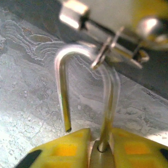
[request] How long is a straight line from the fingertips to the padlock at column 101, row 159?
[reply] 1.5 cm
